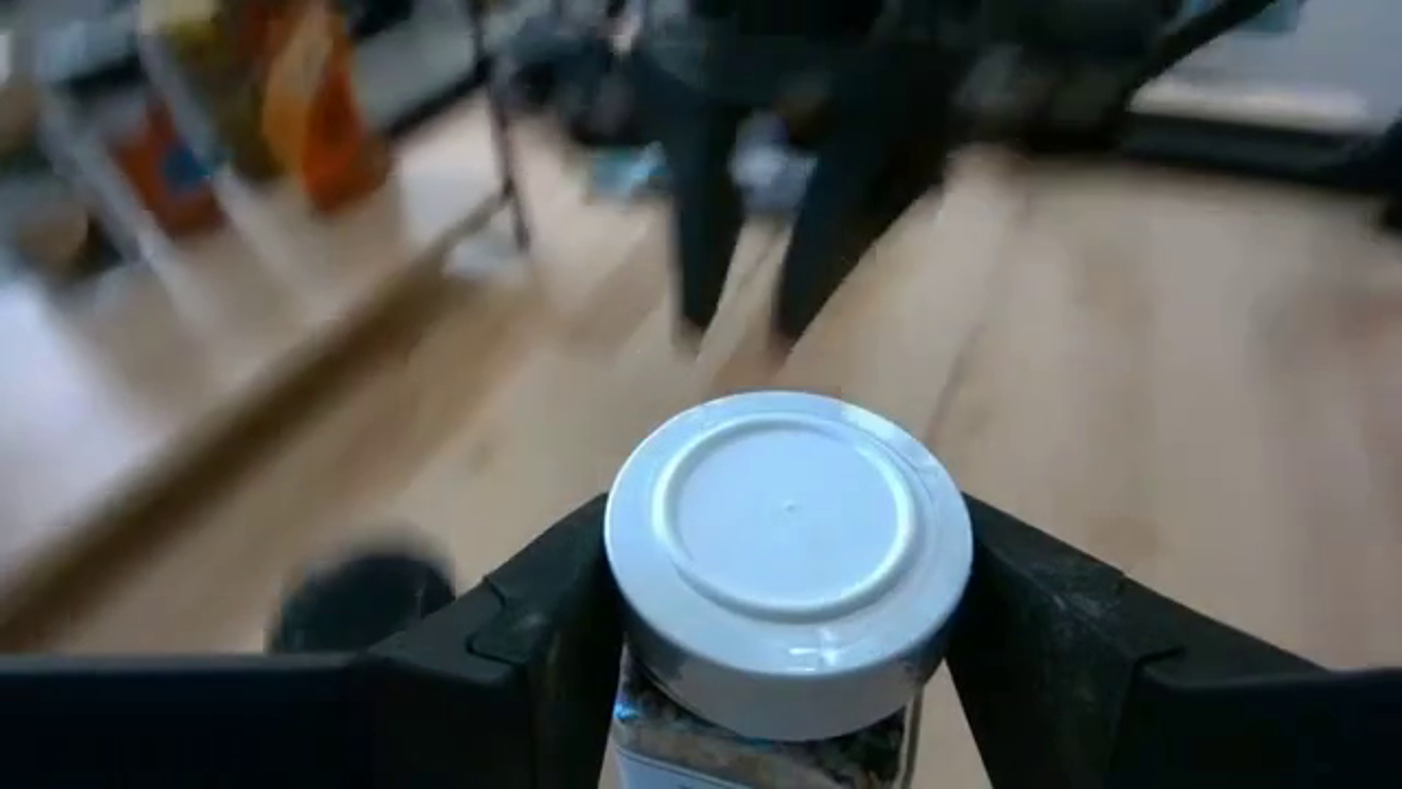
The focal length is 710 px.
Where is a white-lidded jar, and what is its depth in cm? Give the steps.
Location: (791, 540)
Endpoints: (612, 566), (969, 566)
Apparent size = 969 - 612 = 357 px
Actual size ≈ 4.2 cm
Depth = focal length × actual size / apparent size = 710 × 4.2 / 357 = 8.4 cm
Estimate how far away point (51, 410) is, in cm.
31.2
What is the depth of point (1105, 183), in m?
0.51
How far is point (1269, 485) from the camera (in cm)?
31.2
